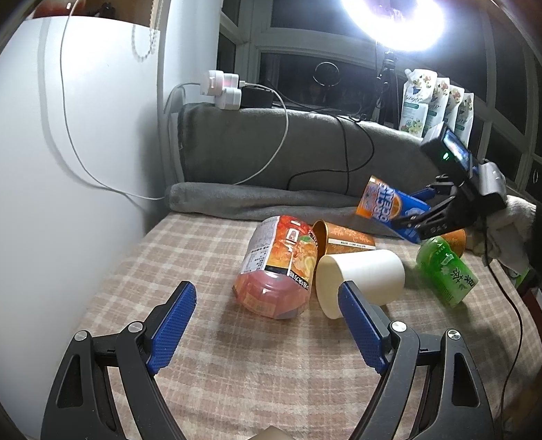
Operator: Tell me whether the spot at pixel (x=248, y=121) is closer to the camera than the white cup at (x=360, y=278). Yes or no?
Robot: no
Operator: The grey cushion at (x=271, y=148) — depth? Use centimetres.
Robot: 36.5 cm
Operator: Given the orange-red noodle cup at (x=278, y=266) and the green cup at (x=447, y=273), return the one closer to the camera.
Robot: the orange-red noodle cup
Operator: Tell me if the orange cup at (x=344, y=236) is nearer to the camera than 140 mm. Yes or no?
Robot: no
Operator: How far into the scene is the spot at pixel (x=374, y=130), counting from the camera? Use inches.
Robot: 12.7 in
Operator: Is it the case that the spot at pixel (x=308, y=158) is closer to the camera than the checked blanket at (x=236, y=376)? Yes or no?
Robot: no
